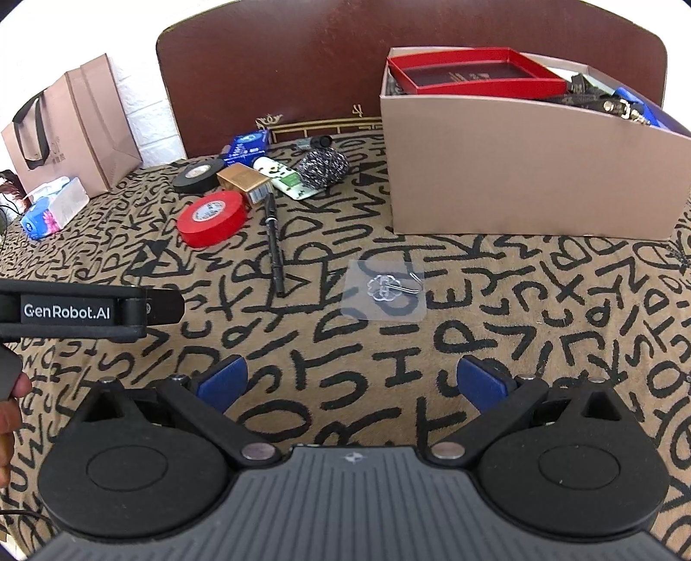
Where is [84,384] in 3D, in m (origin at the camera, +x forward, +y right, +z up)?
(0.180, -0.214, -0.083)

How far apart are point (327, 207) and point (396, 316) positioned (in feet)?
0.478

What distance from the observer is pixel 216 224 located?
278 millimetres

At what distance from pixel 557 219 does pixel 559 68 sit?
0.969 feet

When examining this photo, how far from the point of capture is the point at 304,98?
1.412 ft

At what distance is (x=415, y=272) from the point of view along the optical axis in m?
0.232

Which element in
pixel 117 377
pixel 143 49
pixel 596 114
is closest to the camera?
pixel 596 114

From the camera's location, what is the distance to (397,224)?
0.858 ft

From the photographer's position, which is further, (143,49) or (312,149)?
(143,49)

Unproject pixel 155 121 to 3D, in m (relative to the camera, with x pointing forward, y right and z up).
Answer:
(0.472, -0.374, 0.299)

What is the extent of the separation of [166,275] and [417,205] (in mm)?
229

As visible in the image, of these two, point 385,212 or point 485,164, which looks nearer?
point 485,164

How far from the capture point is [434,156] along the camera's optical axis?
0.208 meters

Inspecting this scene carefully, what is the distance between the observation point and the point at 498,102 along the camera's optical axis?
0.168m

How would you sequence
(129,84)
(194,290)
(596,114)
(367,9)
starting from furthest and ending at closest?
1. (129,84)
2. (367,9)
3. (194,290)
4. (596,114)

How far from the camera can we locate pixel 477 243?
248 millimetres

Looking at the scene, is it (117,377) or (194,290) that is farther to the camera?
(194,290)

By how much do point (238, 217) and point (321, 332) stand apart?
160 millimetres

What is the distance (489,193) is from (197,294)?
24.2 centimetres

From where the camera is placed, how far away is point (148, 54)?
1.226 ft

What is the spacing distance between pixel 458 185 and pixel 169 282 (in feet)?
0.833

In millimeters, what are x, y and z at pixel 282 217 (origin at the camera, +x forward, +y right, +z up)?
(301, -68, 60)

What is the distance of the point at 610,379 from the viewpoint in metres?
0.146
